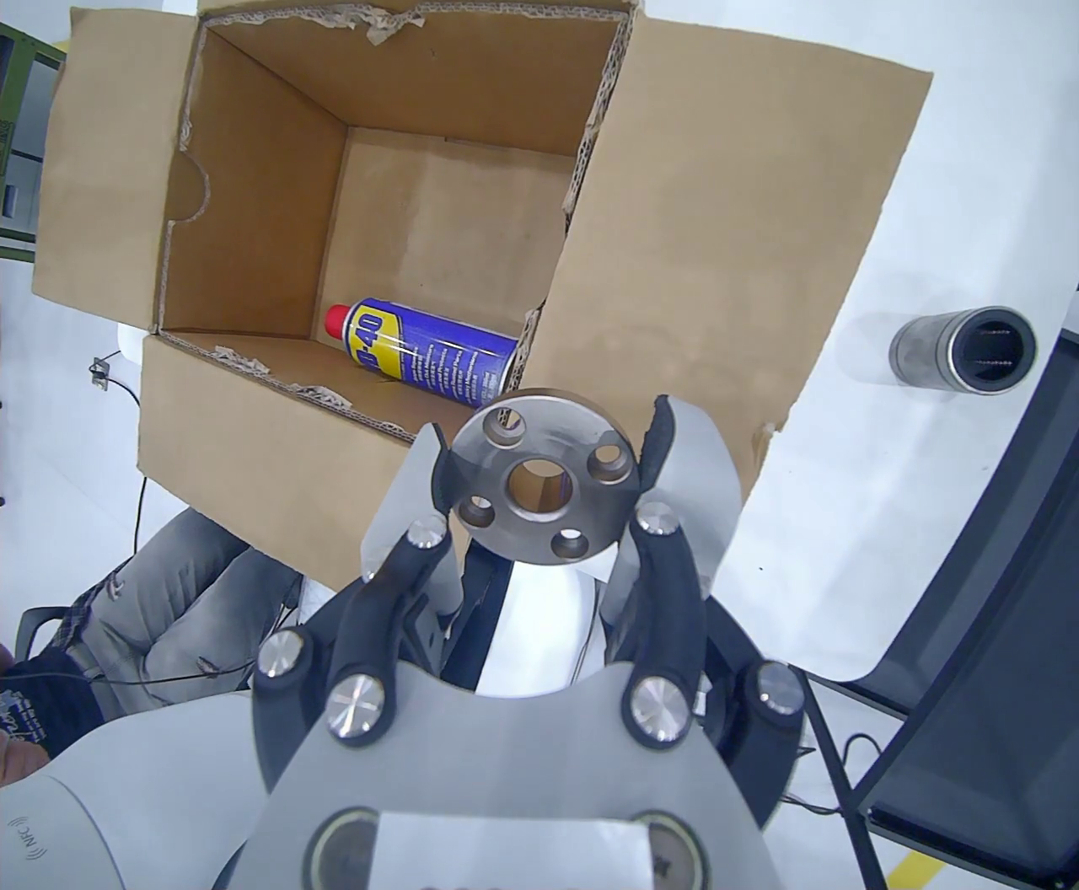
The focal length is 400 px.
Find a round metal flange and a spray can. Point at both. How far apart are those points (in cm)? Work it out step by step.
Round metal flange: pixel (549, 483), depth: about 12.3 cm
Spray can: pixel (455, 360), depth: about 31.5 cm
Gap in the image plane: about 9.4 cm
Depth gap = 31.5 - 12.3 = 19.2 cm
Total distance = sqrt(gap in the image plane^2 + depth gap^2) = sqrt(9.4^2 + 19.2^2) = 21.4 cm
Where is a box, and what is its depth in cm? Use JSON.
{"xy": [245, 168], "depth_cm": 31.4}
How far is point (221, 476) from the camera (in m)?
0.284
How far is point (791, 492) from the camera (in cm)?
31.7
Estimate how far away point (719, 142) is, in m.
0.161
